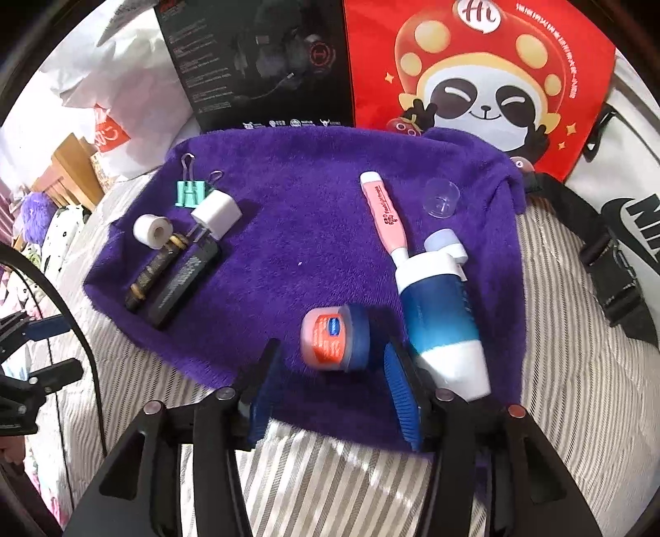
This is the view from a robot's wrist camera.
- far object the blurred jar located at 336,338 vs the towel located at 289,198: The towel
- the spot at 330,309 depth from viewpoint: 13 cm
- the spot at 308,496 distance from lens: 10 cm
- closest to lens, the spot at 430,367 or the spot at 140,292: The spot at 430,367
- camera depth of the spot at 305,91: 20 cm
